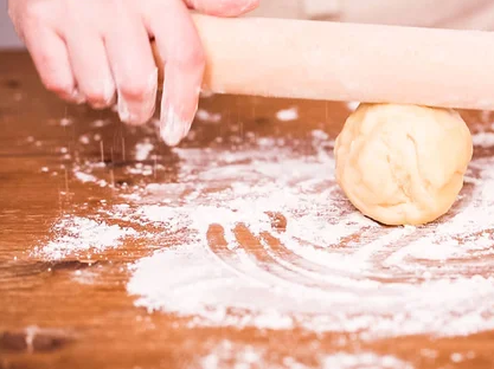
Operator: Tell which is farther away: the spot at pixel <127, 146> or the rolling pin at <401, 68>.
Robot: The spot at pixel <127, 146>
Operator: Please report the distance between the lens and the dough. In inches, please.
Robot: 25.5 in
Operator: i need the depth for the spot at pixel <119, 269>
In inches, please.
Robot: 23.8 in
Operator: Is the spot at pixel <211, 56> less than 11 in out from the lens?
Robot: No
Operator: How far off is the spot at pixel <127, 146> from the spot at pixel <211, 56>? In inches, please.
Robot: 6.3 in
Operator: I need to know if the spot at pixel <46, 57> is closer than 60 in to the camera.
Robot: Yes
